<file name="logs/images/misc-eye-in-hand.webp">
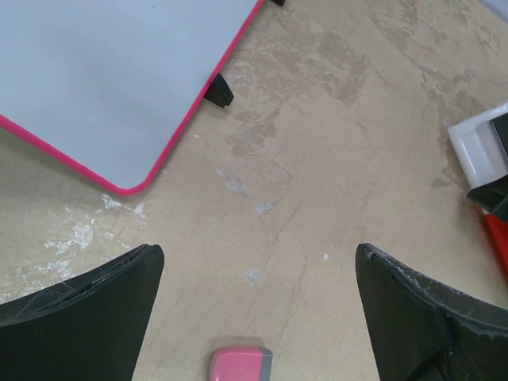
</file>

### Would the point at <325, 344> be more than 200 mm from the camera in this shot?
Yes

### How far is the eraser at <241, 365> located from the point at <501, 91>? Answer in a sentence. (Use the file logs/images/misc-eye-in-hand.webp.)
The distance from the eraser at <241, 365> to the point at <501, 91> is 543 mm.

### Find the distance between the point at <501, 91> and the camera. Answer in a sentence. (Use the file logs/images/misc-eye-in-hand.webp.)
From where the picture was taken, the point at <501, 91> is about 503 mm away.

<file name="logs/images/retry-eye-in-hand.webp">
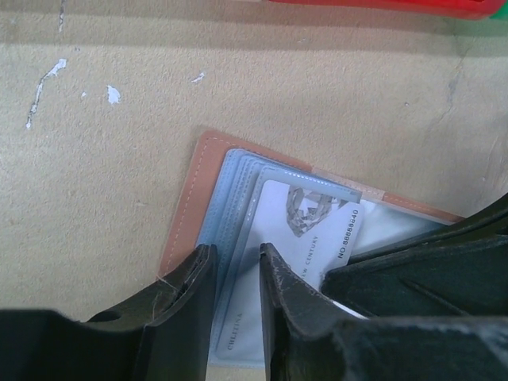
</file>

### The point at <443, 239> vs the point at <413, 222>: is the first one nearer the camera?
Yes

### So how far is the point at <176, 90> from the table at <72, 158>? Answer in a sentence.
Measured in 3D, the distance from the point at <176, 90> to the table at <72, 158> is 51 mm.

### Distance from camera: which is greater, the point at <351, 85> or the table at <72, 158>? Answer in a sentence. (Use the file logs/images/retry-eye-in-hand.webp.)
Between the point at <351, 85> and the table at <72, 158>, the greater distance from the camera belongs to the point at <351, 85>.

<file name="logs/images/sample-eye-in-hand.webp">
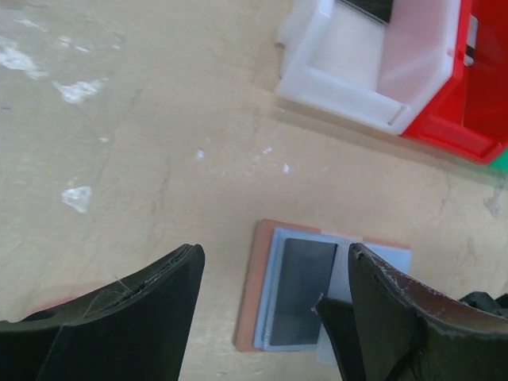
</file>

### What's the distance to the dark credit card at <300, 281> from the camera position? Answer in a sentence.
Seen from the camera, the dark credit card at <300, 281> lies at a depth of 275 mm.

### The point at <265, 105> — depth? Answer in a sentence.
The camera depth at the point at <265, 105> is 279 mm.

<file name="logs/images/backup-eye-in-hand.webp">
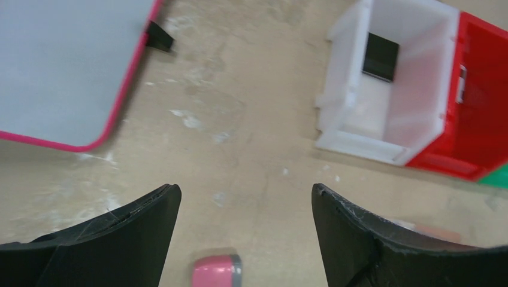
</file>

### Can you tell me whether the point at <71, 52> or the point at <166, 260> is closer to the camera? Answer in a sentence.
For the point at <71, 52> versus the point at <166, 260>, closer to the camera is the point at <71, 52>.

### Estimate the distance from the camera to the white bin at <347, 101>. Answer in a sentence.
The range from the camera to the white bin at <347, 101> is 248 mm.

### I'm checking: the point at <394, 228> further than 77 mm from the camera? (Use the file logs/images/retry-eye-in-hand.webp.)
Yes

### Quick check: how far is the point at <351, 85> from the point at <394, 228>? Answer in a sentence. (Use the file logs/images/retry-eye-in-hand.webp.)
The segment joining the point at <351, 85> and the point at <394, 228> has a length of 79 mm.

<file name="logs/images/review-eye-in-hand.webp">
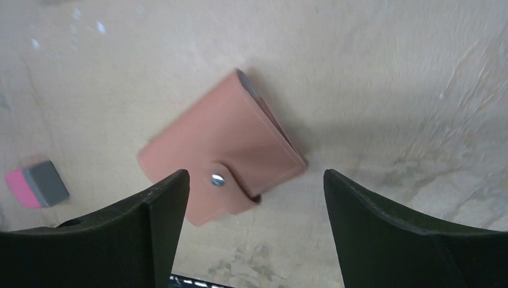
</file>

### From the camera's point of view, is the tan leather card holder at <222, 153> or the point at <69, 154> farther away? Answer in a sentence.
Of the point at <69, 154> and the tan leather card holder at <222, 153>, the one sitting further away is the point at <69, 154>.

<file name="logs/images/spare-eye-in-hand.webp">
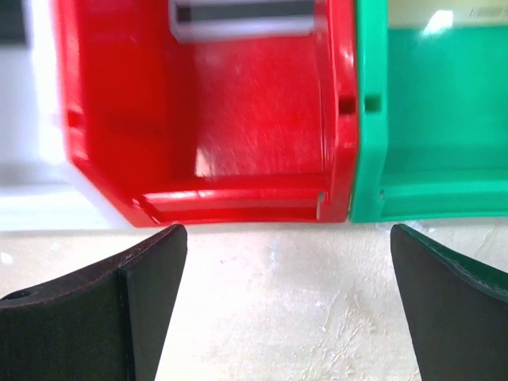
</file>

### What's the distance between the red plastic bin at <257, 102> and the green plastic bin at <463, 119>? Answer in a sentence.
A string stretched from the red plastic bin at <257, 102> to the green plastic bin at <463, 119> would measure 126 mm.

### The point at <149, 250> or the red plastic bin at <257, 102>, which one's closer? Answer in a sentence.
Checking the red plastic bin at <257, 102> against the point at <149, 250>, the one with less depth is the point at <149, 250>.

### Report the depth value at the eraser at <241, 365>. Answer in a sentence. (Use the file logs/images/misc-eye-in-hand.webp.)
Looking through the camera, the eraser at <241, 365> is about 296 mm away.

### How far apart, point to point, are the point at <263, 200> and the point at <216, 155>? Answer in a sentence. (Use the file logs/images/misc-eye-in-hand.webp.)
The distance of the point at <263, 200> from the point at <216, 155> is about 66 mm.

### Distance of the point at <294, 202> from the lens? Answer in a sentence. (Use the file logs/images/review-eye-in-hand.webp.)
From where the picture was taken, the point at <294, 202> is about 189 mm away.

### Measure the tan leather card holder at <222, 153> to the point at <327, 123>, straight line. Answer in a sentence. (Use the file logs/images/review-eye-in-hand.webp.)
The actual distance between the tan leather card holder at <222, 153> and the point at <327, 123> is close to 69 mm.

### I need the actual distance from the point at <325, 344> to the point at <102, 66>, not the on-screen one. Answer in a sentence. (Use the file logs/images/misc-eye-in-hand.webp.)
The distance separating the point at <325, 344> and the point at <102, 66> is roughly 321 mm.

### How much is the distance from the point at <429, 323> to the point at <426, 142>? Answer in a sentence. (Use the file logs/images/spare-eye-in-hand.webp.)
The Euclidean distance from the point at <429, 323> to the point at <426, 142> measures 129 mm.

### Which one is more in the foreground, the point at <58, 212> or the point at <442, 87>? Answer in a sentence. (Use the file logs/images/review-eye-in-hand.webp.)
Out of the point at <58, 212> and the point at <442, 87>, closest to the camera is the point at <442, 87>.

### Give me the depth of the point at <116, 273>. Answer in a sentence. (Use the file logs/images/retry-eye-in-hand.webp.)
From where the picture was taken, the point at <116, 273> is about 147 mm away.

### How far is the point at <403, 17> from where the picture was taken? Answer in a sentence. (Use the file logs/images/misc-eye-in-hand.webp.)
The point at <403, 17> has a depth from the camera of 460 mm.

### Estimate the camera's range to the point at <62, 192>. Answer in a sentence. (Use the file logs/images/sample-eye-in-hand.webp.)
The camera depth at the point at <62, 192> is 231 mm.

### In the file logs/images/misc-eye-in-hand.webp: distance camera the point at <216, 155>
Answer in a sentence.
The point at <216, 155> lies at roughly 343 mm from the camera.

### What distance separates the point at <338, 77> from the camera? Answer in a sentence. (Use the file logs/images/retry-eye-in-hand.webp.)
The camera's distance to the point at <338, 77> comes out to 175 mm.

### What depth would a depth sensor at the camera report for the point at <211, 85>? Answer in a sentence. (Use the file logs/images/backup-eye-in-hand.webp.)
The camera depth at the point at <211, 85> is 293 mm.

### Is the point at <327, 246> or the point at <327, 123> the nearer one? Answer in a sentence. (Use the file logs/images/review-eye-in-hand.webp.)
Of the point at <327, 123> and the point at <327, 246>, the one nearer the lens is the point at <327, 123>.

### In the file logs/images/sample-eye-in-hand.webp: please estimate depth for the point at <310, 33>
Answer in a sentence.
The distance from the camera to the point at <310, 33> is 220 mm.

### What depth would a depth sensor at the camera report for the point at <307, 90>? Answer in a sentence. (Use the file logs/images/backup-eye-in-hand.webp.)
Relative to the camera, the point at <307, 90> sits at a depth of 322 mm.

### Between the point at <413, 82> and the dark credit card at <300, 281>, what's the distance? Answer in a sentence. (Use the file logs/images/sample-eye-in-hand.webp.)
Measured point to point, the point at <413, 82> and the dark credit card at <300, 281> are 189 mm apart.

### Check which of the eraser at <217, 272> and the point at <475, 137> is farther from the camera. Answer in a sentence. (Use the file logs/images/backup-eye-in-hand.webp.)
Measured from the camera, the farther of the eraser at <217, 272> and the point at <475, 137> is the point at <475, 137>.

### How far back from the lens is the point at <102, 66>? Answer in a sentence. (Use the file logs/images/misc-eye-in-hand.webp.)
In camera coordinates, the point at <102, 66> has a depth of 243 mm.

